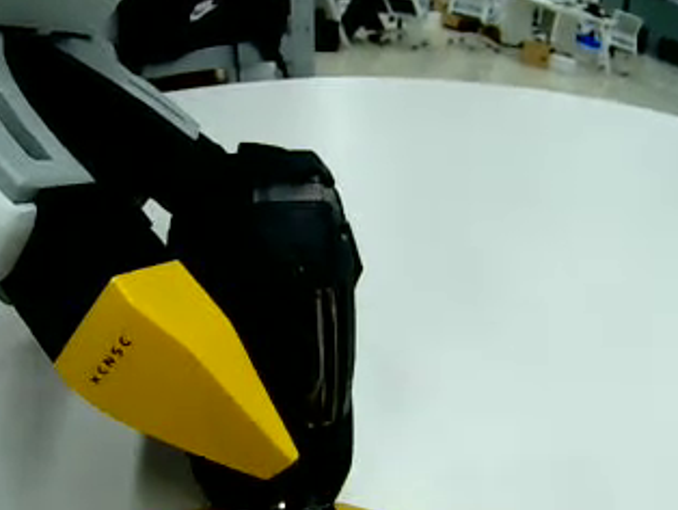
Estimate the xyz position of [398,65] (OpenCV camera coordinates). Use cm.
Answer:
(43.7, -130.4, 297.0)

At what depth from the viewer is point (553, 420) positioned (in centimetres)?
15.2

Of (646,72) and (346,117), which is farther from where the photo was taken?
(646,72)

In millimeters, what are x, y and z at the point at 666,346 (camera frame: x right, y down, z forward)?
(166, 42, 184)

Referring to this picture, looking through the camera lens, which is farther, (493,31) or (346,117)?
(493,31)

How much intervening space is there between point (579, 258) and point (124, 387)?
0.243 m

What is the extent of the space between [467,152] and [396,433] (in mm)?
246

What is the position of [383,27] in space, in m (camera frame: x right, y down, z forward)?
(0.399, -1.826, 3.353)

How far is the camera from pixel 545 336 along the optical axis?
0.187 meters

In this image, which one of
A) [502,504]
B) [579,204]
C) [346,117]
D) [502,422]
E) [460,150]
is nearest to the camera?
[502,504]

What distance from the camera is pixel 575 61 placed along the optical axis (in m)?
3.296

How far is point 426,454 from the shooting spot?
0.460ft

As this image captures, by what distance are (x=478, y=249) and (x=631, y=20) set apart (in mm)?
4483

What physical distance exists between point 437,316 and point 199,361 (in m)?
0.141

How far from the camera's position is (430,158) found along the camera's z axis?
32.0 cm

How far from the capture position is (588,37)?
11.016ft

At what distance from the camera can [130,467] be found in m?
0.126

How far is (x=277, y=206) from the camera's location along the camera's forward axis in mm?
100

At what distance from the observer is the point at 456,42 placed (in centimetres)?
361.1

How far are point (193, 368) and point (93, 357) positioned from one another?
0.016m

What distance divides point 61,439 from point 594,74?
14.270 ft

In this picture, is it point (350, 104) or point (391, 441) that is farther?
point (350, 104)

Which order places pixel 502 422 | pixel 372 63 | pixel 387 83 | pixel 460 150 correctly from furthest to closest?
pixel 372 63 > pixel 387 83 > pixel 460 150 > pixel 502 422
